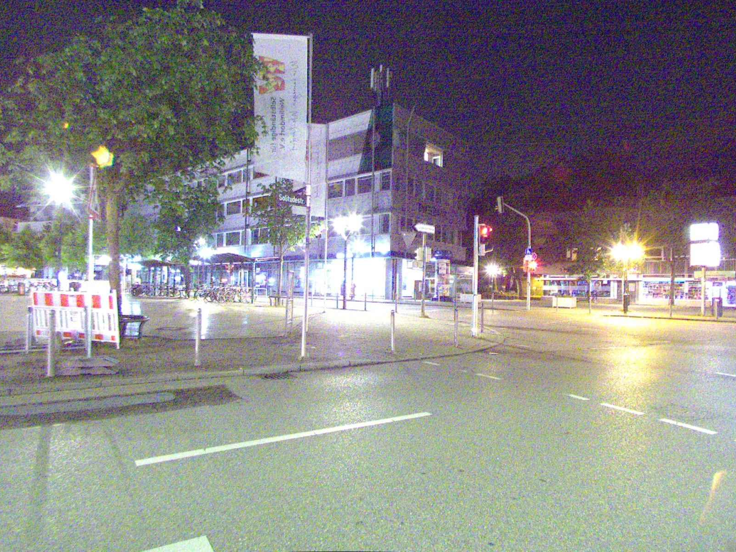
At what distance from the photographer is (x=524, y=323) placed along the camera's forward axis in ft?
57.7

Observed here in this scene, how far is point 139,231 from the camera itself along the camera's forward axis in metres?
36.5

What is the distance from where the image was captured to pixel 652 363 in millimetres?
8918

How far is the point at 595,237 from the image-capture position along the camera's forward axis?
51.7 metres

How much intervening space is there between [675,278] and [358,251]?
33.4 metres

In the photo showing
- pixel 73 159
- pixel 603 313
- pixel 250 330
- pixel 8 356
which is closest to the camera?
pixel 8 356

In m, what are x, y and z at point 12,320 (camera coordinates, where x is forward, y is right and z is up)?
(12.40, -10.13, -1.21)

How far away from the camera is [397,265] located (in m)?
40.3

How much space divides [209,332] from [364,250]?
28.9 metres

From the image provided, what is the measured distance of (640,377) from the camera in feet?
24.5

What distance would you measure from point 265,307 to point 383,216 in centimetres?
2639

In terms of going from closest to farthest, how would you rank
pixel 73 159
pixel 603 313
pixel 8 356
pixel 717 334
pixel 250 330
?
pixel 8 356 < pixel 73 159 < pixel 250 330 < pixel 717 334 < pixel 603 313

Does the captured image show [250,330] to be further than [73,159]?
Yes

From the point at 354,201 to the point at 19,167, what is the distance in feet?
109

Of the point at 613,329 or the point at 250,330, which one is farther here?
the point at 613,329

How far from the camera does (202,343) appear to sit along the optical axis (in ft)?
30.1

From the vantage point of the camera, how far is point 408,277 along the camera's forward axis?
4140 centimetres

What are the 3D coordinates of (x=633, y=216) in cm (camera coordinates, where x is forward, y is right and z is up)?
(4384, 2483, 537)

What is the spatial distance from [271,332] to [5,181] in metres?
6.17

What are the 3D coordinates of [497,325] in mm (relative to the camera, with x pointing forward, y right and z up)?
(16292, 4549, -1695)

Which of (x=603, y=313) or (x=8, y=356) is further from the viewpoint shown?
(x=603, y=313)

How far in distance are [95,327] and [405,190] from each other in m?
32.8

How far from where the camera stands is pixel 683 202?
43401 mm
